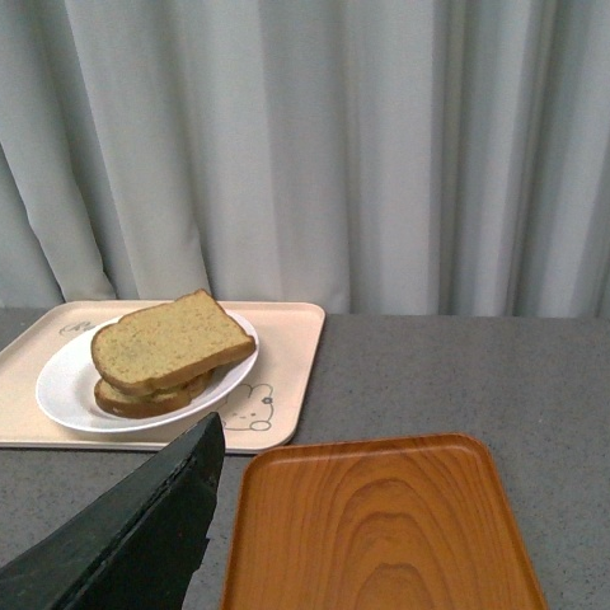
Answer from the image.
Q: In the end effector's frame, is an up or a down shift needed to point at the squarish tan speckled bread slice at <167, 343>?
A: down
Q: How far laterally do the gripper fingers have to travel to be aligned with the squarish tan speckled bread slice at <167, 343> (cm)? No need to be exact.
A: 22 to the left
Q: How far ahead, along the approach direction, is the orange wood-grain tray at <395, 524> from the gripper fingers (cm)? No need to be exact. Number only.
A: 19
